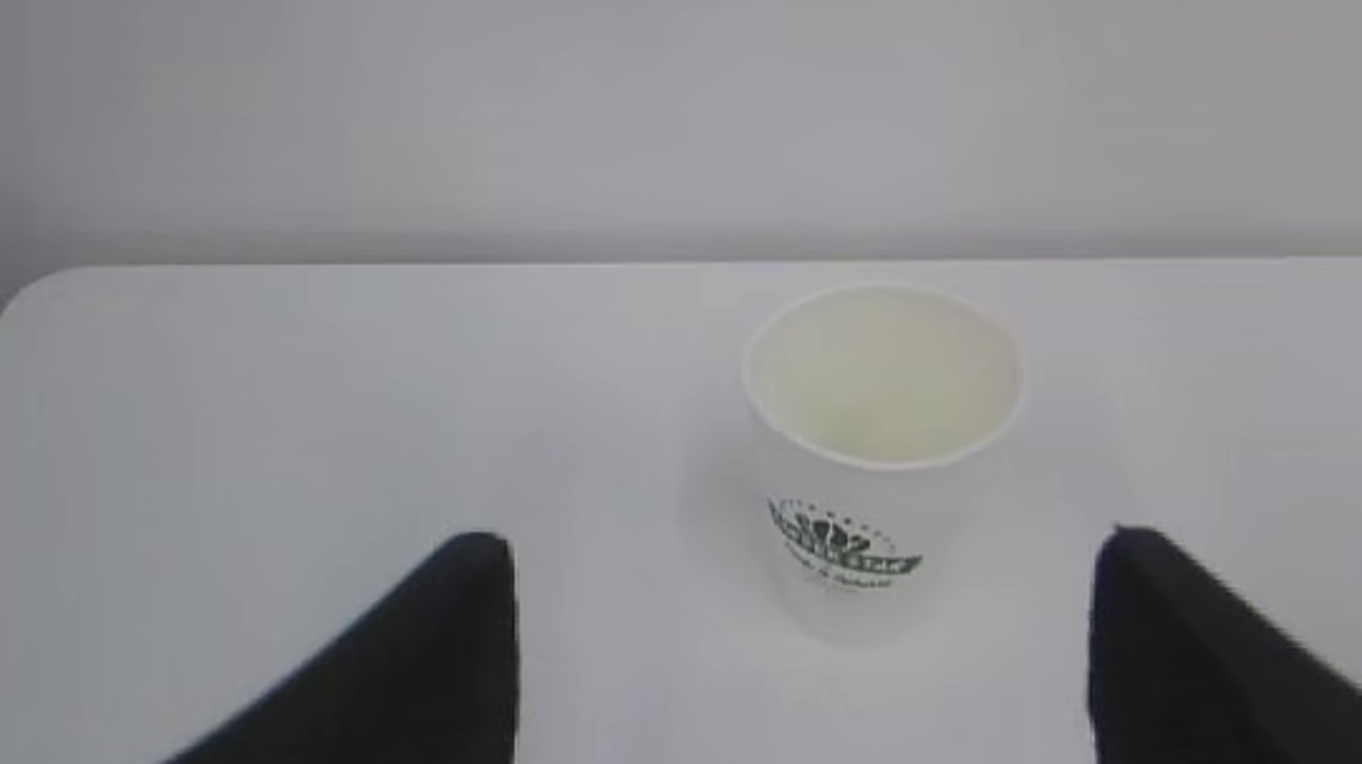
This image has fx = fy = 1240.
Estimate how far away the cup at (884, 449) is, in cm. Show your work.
Real span ≈ 12.7 cm
Opposite edges: (884, 286), (884, 636)
Span in the image = 636 - 286 = 350 px
Depth = focal length · real span / span in the image = 1240 · 12.7 / 350 = 45.0 cm
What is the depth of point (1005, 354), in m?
0.407
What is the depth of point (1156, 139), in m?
0.607
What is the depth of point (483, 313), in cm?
57.3
